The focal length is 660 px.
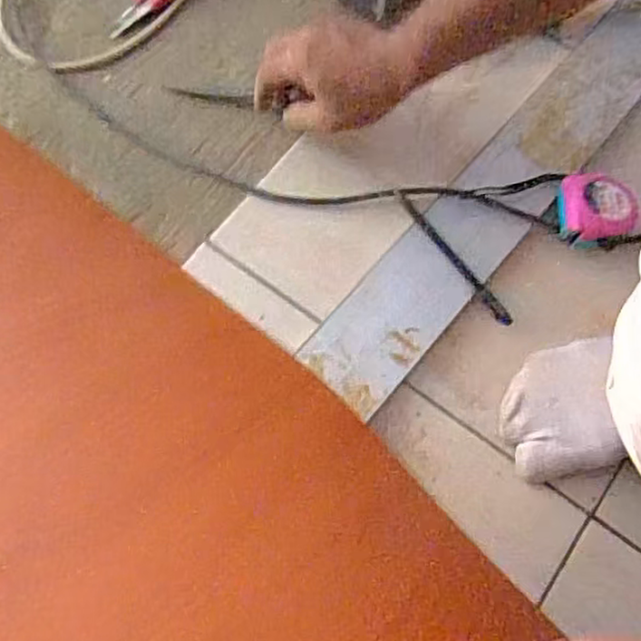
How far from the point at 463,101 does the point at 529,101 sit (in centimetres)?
6.1

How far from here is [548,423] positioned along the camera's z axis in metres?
0.522

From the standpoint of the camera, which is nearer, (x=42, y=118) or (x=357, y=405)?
(x=357, y=405)

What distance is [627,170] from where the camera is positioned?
628mm

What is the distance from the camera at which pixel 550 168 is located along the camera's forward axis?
2.038 ft

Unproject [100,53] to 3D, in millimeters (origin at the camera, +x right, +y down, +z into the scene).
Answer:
(-216, -257, 667)

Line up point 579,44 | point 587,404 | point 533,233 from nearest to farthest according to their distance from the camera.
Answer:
point 587,404, point 533,233, point 579,44

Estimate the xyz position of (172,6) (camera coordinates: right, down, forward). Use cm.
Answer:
(-14.9, -31.2, 69.2)

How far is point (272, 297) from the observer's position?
0.565 m

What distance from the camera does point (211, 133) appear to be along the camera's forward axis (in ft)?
2.132

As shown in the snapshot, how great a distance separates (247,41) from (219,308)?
310 mm

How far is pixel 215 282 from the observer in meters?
0.565

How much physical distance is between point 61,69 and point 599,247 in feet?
1.746

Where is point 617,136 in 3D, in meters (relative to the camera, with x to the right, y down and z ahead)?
(0.281, -0.172, 0.643)

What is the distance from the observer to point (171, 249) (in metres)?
0.599

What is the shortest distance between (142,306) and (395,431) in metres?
0.237

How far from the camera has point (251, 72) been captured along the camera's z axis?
0.675 m

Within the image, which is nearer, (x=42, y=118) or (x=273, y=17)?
(x=42, y=118)

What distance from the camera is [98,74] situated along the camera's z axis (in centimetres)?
66.1

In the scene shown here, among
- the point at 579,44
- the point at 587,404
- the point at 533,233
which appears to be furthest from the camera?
the point at 579,44

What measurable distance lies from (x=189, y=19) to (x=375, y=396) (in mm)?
436

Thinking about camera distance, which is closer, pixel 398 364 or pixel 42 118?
pixel 398 364

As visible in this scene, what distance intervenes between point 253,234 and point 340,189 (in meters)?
0.090
